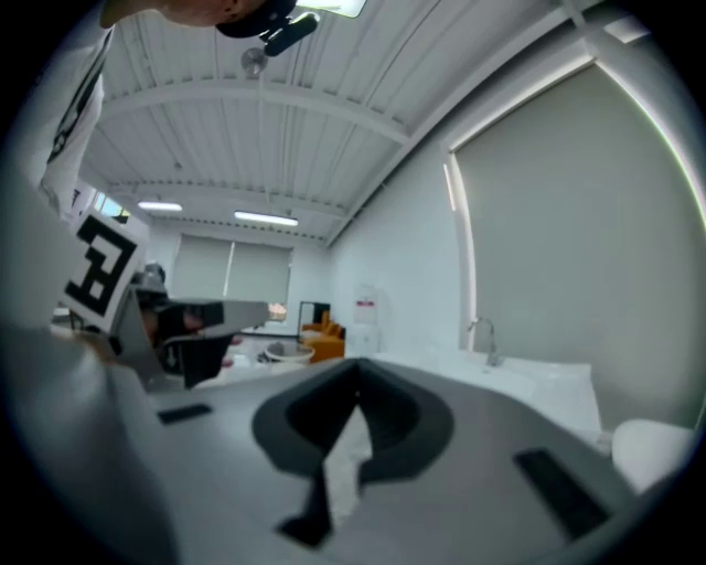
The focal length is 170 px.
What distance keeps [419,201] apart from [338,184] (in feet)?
4.935

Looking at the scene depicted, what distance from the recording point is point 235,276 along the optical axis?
390.9cm

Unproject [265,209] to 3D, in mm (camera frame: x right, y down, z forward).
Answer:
(-1950, -1474, 3141)

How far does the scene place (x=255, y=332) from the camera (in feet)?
12.984

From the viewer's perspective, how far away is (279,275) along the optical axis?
4.372m

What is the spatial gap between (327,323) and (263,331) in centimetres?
197.5

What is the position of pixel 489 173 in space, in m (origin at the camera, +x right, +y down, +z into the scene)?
(1.012, -0.797, 0.943)

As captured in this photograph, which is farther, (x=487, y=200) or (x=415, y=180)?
(x=415, y=180)

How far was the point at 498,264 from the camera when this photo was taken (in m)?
0.909

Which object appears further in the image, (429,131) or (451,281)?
(429,131)

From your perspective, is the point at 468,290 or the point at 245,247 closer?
the point at 468,290

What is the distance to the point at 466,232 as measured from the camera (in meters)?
1.121

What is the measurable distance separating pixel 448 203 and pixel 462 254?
425 millimetres

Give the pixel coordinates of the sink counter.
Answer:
(541, 381)

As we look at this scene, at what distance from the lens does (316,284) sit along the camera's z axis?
15.261ft

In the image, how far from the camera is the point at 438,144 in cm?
121.8

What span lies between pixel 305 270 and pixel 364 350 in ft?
11.215

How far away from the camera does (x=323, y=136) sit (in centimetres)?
153.0
